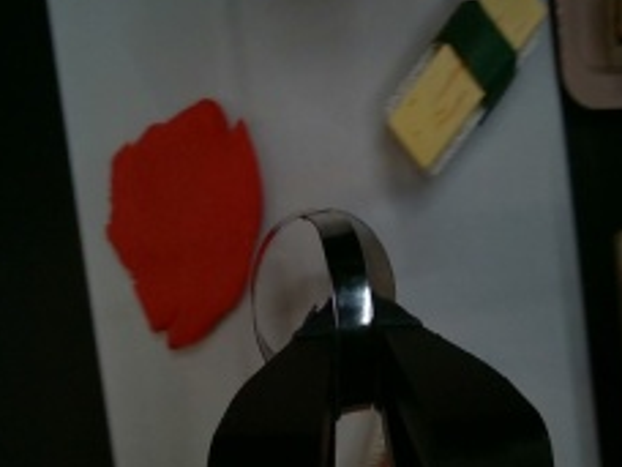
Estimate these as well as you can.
On a slide of this picture viewed from its reverse side, which way from the yellow-and-green block @ (467, 80) is the dough @ (184, 217), left or right? Format: JSON Answer: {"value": "right"}
A curtain is raised over the photo from its bottom edge. Which of the yellow-and-green block @ (467, 80) or the dough @ (184, 217) gets covered first? Format: JSON Answer: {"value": "the dough"}
Would a gripper entering from the left border of the photo reach the yellow-and-green block @ (467, 80) sooner than one entering from the right border? Format: JSON Answer: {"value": "no"}
After spinning the image half a turn, is the dough @ (184, 217) on the right-hand side? Format: JSON Answer: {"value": "yes"}
